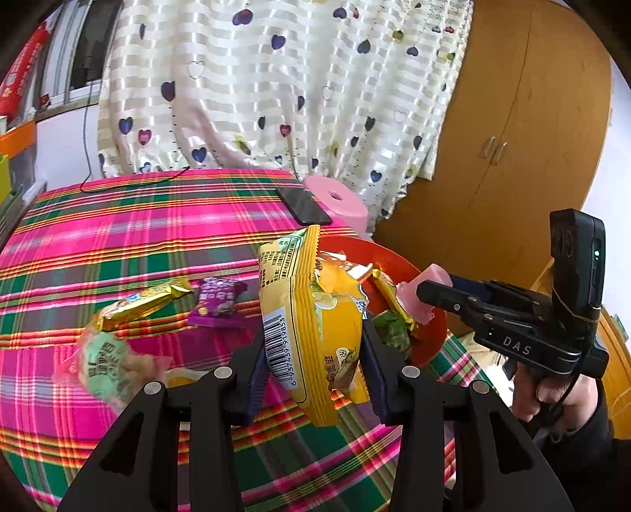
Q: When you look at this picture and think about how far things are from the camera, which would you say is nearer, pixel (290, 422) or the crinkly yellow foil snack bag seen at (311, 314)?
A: The crinkly yellow foil snack bag seen at (311, 314) is nearer the lens.
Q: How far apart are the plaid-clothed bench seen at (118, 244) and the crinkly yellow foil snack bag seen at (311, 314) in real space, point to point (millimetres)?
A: They're about 361 millimetres apart.
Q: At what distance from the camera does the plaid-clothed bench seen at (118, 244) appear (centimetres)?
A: Its depth is about 28.3 centimetres.
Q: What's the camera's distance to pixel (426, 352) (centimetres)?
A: Maybe 25.6 centimetres.
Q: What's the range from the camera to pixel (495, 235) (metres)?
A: Looks like 0.726 metres.
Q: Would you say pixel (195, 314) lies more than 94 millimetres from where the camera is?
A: yes
